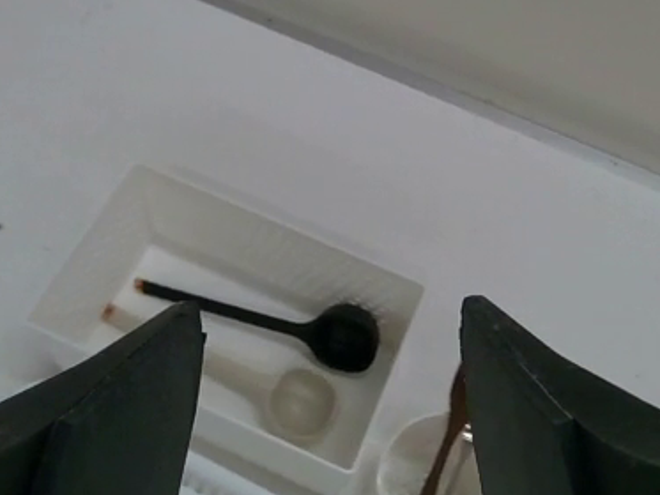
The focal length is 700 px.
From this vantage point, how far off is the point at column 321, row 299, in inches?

Its depth is about 18.5 inches.

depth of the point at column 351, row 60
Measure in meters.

Depth: 0.627 meters.

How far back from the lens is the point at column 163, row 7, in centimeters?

It's 63.2 centimeters away.

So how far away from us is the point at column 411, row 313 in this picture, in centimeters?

It's 42.8 centimeters away.

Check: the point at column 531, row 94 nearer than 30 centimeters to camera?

No.

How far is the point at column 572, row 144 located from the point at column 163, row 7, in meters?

About 0.386 meters.

